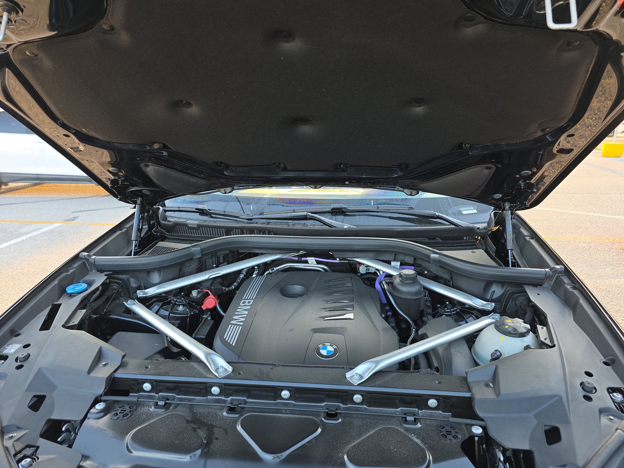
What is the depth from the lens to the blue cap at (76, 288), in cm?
130.0
